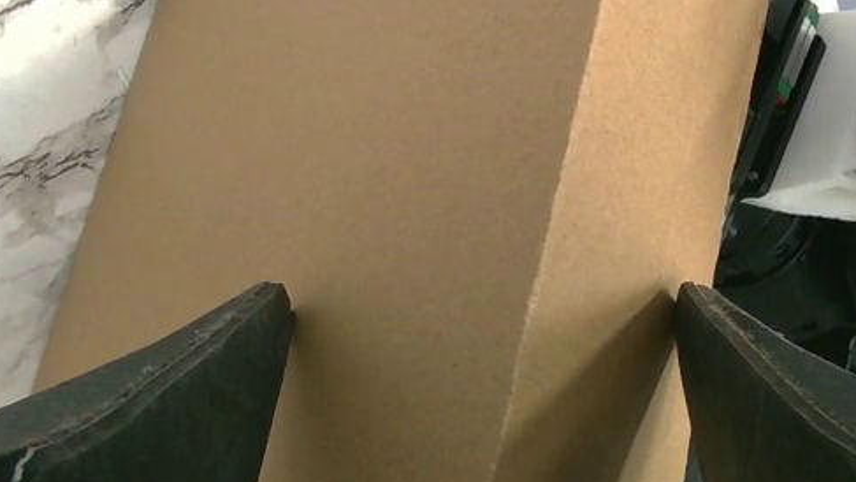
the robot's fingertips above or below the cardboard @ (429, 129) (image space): below
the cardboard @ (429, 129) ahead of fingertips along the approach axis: 20 millimetres
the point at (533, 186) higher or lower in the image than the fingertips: higher
